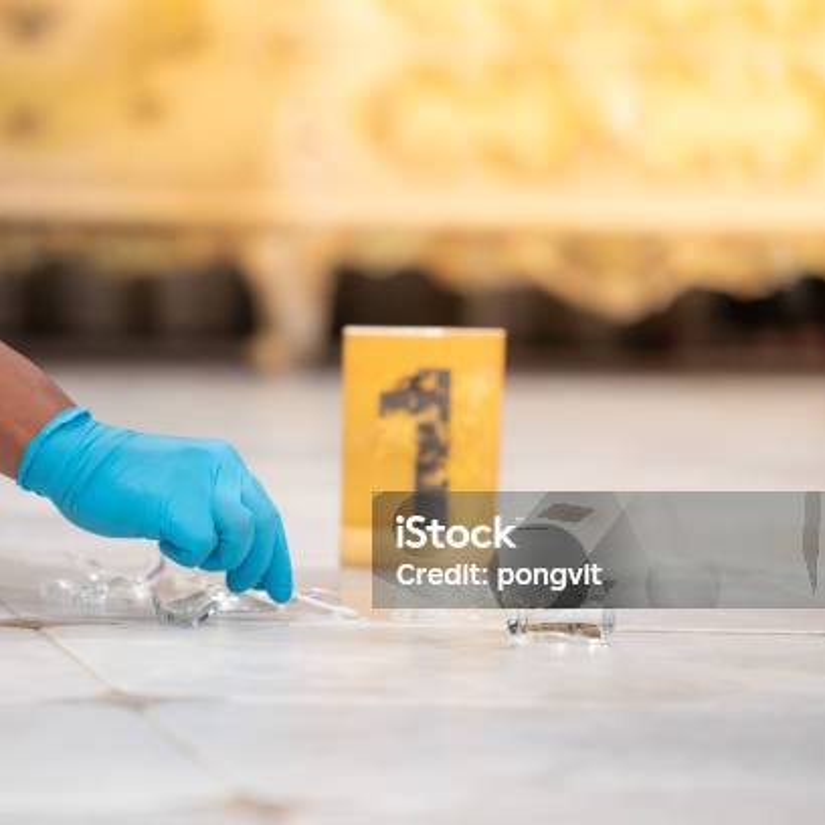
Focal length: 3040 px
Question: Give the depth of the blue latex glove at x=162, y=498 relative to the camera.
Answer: About 6.0 feet.

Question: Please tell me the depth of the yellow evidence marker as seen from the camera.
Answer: About 6.7 feet.

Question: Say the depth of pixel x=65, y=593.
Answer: About 6.4 feet.

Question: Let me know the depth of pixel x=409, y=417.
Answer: About 6.8 feet.

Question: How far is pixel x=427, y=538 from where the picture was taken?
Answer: About 6.2 feet.

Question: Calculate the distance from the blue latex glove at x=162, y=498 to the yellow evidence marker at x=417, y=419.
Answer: About 1.0 feet.

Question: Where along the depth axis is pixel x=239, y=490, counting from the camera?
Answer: About 6.0 feet.

